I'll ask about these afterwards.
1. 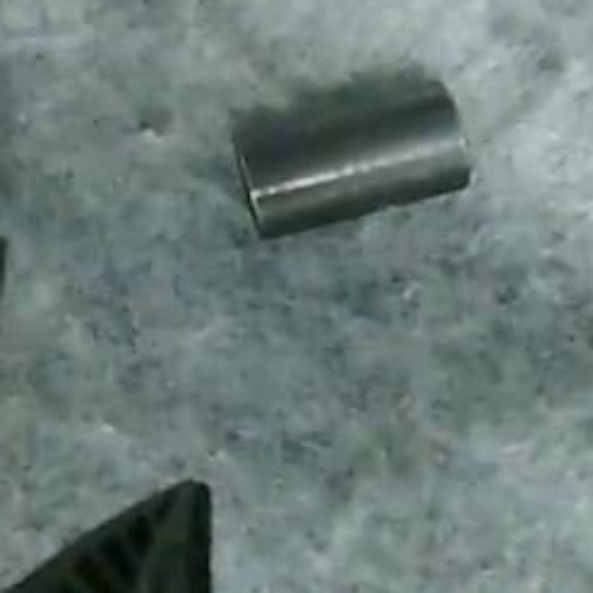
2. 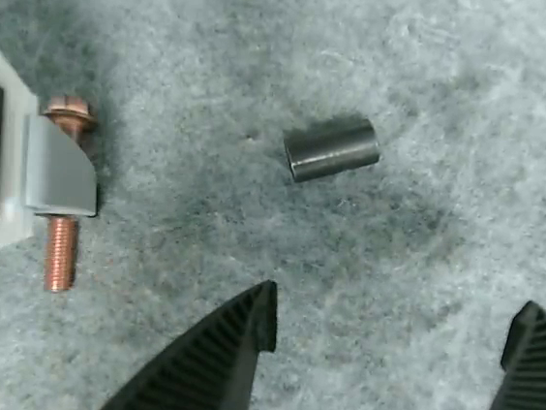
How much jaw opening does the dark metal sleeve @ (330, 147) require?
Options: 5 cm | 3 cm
3 cm
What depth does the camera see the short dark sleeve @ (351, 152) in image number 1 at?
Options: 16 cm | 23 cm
16 cm
